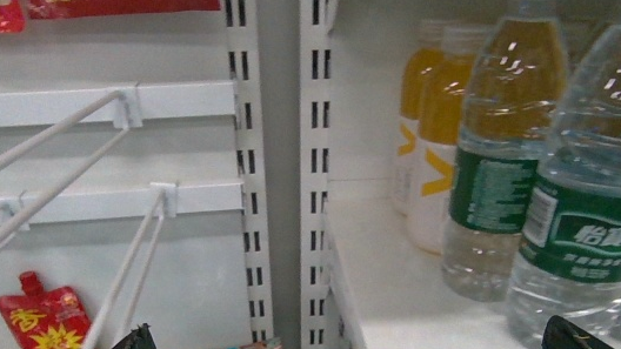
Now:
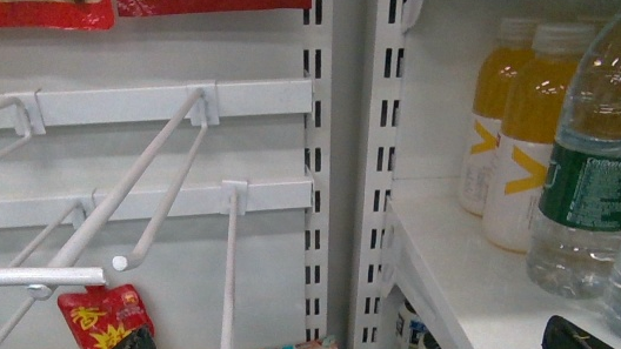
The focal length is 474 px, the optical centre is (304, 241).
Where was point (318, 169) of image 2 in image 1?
[252, 171]
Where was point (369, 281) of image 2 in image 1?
[312, 283]
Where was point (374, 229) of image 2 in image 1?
[313, 231]
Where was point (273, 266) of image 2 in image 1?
[213, 268]
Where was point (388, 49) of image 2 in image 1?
[314, 51]
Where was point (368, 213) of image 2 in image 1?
[306, 214]
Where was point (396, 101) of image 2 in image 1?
[326, 103]
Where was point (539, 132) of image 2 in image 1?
[450, 133]
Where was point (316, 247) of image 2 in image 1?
[257, 249]
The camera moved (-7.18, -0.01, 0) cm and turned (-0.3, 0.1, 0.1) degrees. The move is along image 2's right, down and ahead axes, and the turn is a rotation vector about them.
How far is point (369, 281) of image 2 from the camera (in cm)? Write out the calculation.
Match in image 1: (312, 283)
Lens distortion: small
With the camera's turn undone = (312, 283) rotated by (0.3, -0.1, -0.1) degrees = (311, 280)
Parallax in x = 311 - 369 = -58 px
Pixels from centre = 311 - 304 = 7 px
Depth = (focal length * move right - pixels from centre * move ahead) / parallax = (474 * (-7.18) - 7 * 0) / (-58) = (-3403.32 - 0) / (-58) = -3403.32 / (-58) = 58.7 cm
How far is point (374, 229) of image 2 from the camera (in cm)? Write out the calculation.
Match in image 1: (313, 231)
Lens distortion: small
With the camera's turn undone = (313, 231) rotated by (0.3, -0.1, -0.1) degrees = (312, 229)
Parallax in x = 312 - 374 = -62 px
Pixels from centre = 312 - 304 = 8 px
Depth = (focal length * move right - pixels from centre * move ahead) / parallax = (474 * (-7.18) - 8 * 0) / (-62) = (-3403.32 - 0) / (-62) = -3403.32 / (-62) = 54.9 cm
